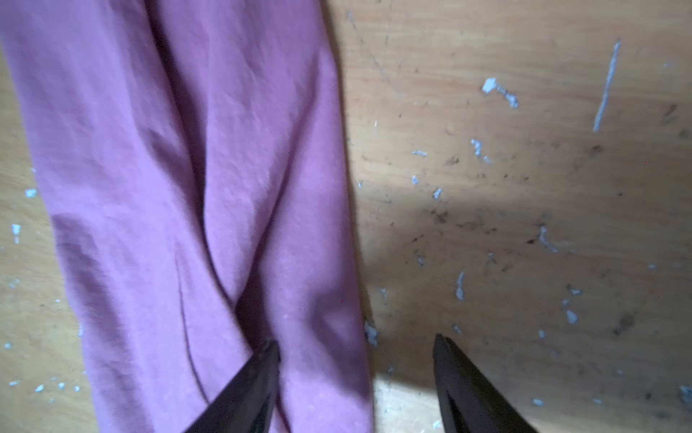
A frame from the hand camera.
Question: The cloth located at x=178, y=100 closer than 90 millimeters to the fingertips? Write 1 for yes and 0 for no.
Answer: 0

